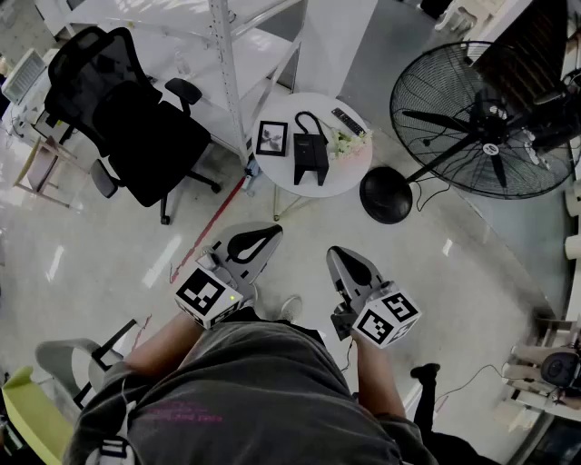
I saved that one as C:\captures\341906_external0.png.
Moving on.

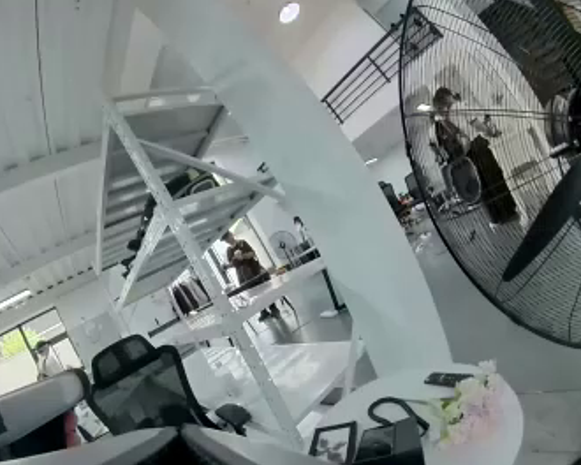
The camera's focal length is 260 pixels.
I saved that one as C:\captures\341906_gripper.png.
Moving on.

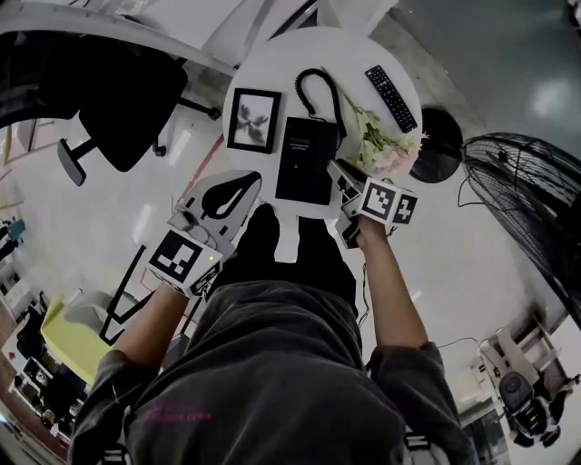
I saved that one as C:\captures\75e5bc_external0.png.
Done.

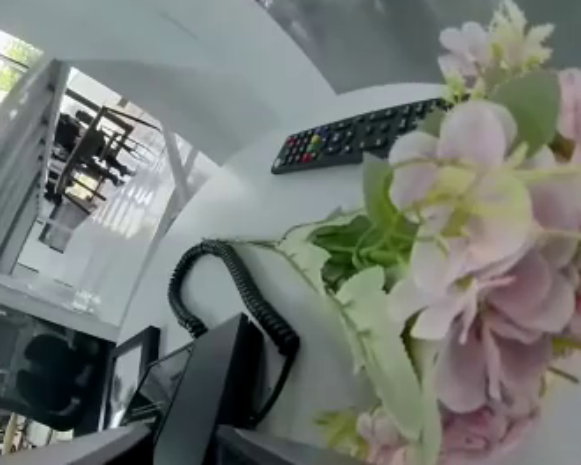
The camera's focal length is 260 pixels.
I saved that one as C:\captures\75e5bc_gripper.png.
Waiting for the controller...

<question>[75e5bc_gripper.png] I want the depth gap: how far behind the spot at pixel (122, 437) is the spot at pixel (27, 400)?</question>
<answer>about 467 millimeters</answer>
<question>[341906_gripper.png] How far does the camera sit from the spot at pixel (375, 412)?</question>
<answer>about 609 millimeters</answer>
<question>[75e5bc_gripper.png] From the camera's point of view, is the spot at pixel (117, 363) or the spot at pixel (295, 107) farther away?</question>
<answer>the spot at pixel (295, 107)</answer>
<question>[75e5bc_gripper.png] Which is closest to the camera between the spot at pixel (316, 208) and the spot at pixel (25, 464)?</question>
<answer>the spot at pixel (25, 464)</answer>
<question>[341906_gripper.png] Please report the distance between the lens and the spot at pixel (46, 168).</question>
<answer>about 1648 millimeters</answer>
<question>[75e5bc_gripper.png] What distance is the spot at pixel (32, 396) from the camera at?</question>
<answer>about 546 millimeters</answer>
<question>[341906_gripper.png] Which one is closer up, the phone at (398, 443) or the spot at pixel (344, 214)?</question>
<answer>the phone at (398, 443)</answer>
